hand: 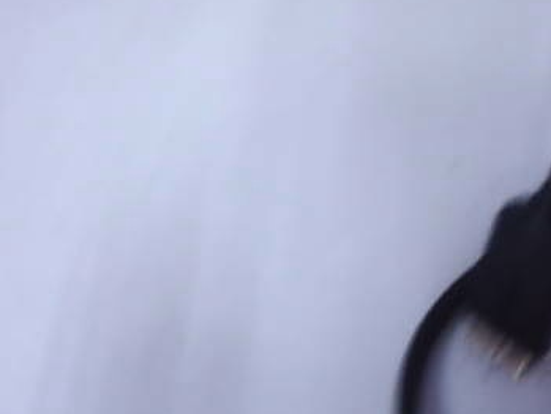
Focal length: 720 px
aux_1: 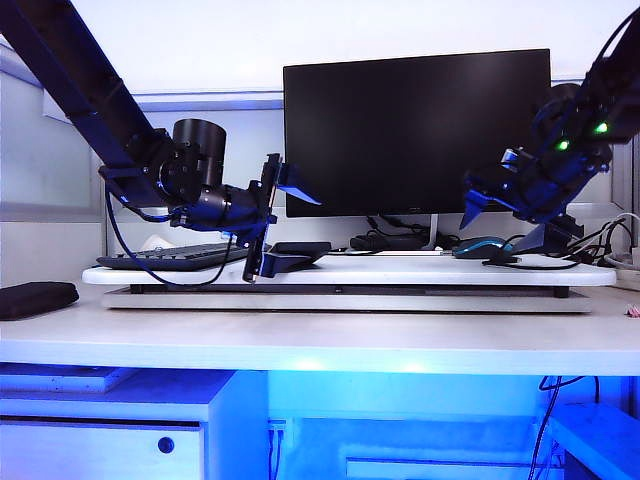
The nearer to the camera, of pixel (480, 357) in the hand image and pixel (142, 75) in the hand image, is pixel (480, 357) in the hand image.
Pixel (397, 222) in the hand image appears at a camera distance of 154 millimetres.
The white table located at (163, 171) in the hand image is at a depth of 203 millimetres.
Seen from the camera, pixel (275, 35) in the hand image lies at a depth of 196 millimetres.
